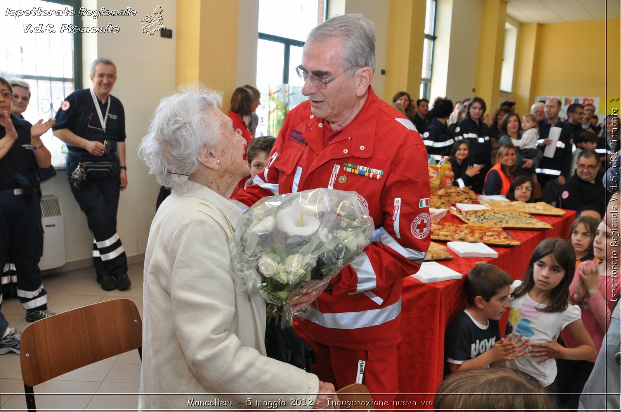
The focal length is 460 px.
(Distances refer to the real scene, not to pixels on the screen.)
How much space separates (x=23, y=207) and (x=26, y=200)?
61 millimetres

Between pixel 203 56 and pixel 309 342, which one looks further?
pixel 203 56

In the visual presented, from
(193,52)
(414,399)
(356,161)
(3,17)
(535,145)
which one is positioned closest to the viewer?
(356,161)

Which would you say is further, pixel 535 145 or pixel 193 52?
pixel 535 145

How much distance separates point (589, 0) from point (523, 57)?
366cm

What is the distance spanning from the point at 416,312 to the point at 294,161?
1002 millimetres

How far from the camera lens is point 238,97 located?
5172mm

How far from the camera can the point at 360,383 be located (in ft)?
5.16

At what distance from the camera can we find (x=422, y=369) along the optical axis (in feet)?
7.30

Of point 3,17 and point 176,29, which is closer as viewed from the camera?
point 3,17

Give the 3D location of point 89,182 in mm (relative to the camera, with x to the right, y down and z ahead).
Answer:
(-2042, -219, 4211)

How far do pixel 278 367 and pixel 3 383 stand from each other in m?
2.46

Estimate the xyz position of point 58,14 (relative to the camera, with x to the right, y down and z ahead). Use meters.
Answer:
(-2.38, -1.82, 4.32)

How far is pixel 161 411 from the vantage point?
1317 millimetres

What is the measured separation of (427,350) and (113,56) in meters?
4.01

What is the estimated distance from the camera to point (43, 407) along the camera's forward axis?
2.59 meters

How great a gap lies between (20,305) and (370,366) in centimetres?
351

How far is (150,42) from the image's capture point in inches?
188

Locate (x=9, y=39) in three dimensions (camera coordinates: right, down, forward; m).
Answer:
(-2.68, -1.49, 4.06)

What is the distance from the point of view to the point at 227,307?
3.93ft

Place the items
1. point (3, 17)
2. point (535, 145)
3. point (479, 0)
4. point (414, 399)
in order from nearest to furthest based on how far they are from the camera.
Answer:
point (414, 399), point (3, 17), point (535, 145), point (479, 0)

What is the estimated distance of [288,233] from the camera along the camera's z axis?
1.20 meters

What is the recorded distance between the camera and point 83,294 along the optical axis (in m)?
4.12
